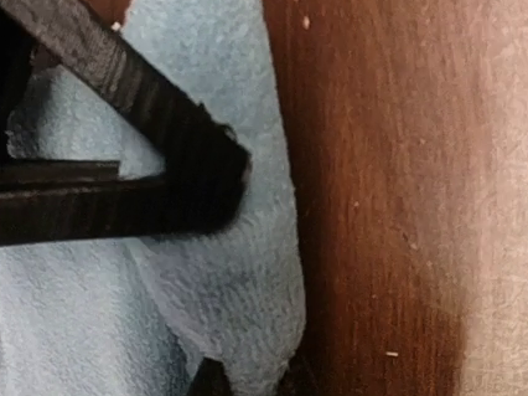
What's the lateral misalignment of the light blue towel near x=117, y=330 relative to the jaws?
37mm left
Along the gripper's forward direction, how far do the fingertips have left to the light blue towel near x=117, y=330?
10mm
